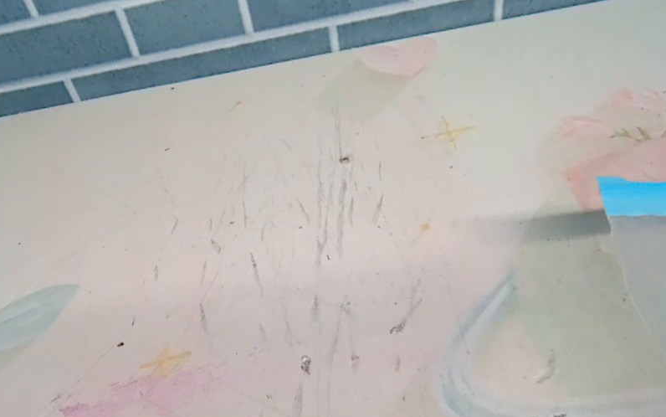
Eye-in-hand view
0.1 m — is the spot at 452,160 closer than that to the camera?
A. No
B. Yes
A

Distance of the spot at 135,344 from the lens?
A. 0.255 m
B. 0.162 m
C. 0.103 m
A

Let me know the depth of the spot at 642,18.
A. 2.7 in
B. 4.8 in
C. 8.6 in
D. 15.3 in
D

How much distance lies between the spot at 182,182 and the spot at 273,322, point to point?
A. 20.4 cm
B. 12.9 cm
B

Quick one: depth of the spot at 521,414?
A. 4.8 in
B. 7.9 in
B

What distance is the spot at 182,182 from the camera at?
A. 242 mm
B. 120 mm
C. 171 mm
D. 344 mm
D

